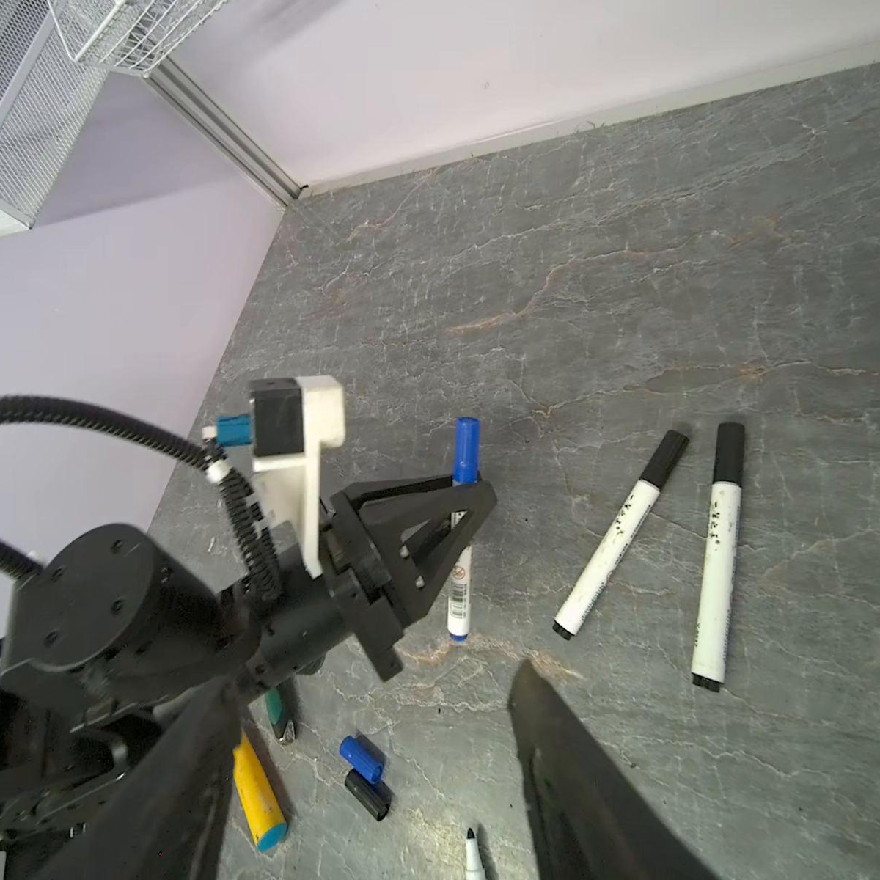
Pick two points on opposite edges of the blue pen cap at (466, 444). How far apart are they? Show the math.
Physical size: about 3.5 cm
Endpoints: (466, 483), (467, 417)
Apparent size = sqrt((467 - 466)^2 + (483 - 417)^2) = 66 px
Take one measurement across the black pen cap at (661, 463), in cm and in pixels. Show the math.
Physical size: about 3.3 cm
Endpoints: (650, 483), (679, 433)
Apparent size = sqrt((679 - 650)^2 + (483 - 433)^2) = 58 px
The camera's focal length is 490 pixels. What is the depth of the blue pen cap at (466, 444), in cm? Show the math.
Depth = focal length * physical size / apparent size = 490 * 3.5 / 66 = 26.0 cm
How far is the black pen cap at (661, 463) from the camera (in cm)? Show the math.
Depth = focal length * physical size / apparent size = 490 * 3.3 / 58 = 27.9 cm
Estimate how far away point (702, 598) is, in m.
0.264
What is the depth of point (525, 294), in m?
0.423
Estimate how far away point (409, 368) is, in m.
0.480
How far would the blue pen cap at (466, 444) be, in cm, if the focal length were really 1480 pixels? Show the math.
Depth = focal length * physical size / apparent size = 1480 * 3.5 / 66 = 78.5 cm
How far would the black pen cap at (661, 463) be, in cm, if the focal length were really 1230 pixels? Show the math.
Depth = focal length * physical size / apparent size = 1230 * 3.3 / 58 = 70.0 cm
